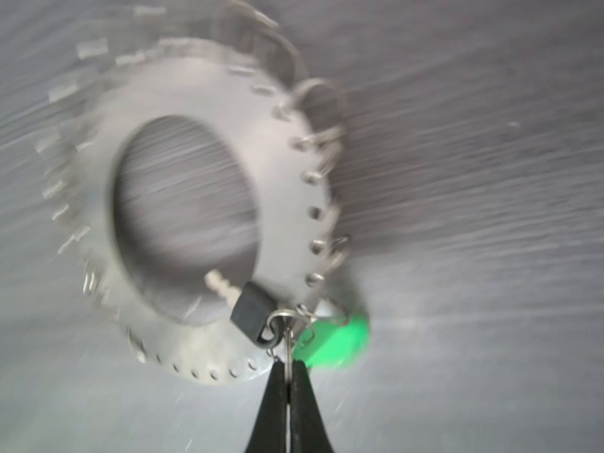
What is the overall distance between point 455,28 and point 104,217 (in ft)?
0.602

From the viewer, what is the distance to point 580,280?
4.22 inches

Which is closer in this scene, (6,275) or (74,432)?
(6,275)

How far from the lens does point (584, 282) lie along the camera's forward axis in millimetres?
107

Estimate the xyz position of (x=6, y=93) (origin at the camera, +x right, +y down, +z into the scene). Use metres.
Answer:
(-0.164, -0.070, 0.132)

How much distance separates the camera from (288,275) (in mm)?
120

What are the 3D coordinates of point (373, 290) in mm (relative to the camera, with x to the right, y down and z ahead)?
(34, 29, 124)

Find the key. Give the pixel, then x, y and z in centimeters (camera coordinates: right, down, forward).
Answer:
[254,314], at (-2.2, 3.8, 11.4)

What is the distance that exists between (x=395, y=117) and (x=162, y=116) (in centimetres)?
10.4

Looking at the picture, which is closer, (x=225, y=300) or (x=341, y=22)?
(x=341, y=22)

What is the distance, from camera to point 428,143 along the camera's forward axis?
104 mm

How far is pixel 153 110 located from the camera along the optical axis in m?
0.116

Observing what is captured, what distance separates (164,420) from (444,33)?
0.266 m

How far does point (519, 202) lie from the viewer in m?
0.104

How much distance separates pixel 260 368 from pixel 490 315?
0.377ft

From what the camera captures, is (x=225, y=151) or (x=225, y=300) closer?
(x=225, y=151)

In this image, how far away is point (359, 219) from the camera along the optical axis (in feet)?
0.382

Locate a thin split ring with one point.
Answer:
(291, 312)

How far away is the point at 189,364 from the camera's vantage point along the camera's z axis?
5.84 inches

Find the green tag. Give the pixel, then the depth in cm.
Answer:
[337,340], 12.6 cm
